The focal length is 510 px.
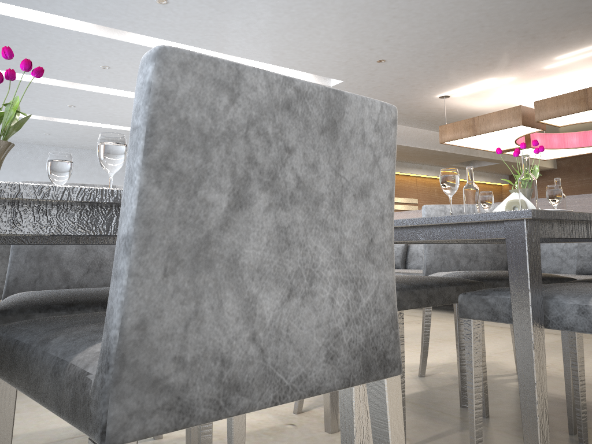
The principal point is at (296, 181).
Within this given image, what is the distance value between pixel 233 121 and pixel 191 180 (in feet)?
0.27

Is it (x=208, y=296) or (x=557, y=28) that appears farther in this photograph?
(x=557, y=28)

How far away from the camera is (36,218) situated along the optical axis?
63 cm

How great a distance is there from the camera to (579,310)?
1054 mm

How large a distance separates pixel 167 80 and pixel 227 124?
3.1 inches

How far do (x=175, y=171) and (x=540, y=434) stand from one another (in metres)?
0.95

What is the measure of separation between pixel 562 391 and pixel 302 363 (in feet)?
6.02

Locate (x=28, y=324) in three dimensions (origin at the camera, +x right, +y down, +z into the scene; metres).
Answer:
(-0.39, 0.21, 0.74)

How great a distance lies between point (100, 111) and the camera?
23.3 ft

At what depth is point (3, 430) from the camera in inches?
30.2

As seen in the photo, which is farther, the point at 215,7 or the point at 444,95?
the point at 444,95

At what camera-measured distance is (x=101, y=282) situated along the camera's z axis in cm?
147

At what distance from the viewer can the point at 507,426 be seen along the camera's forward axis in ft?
5.26

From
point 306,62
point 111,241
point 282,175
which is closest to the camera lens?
point 282,175

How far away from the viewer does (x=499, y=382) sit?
7.03 ft

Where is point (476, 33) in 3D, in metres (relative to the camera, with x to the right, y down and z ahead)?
(1.65, -1.35, 4.66)

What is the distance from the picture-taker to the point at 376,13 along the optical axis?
4.24 meters

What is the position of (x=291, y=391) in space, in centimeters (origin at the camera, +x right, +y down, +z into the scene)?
(-1, 24, 59)

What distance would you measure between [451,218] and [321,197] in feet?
2.17

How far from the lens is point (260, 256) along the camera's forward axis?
575 mm

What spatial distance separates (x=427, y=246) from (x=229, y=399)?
1877 mm

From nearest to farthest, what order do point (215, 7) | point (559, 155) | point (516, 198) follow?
point (516, 198)
point (215, 7)
point (559, 155)
